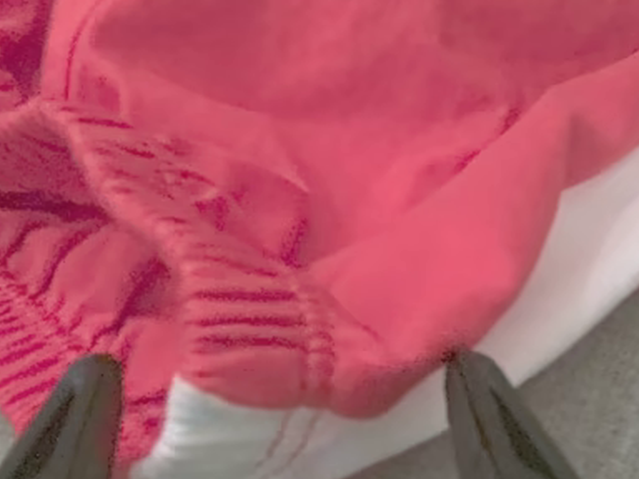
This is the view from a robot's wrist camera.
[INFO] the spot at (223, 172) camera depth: 14.0 cm.
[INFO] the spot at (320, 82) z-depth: 17.2 cm.
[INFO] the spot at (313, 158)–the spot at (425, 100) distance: 3.0 cm.
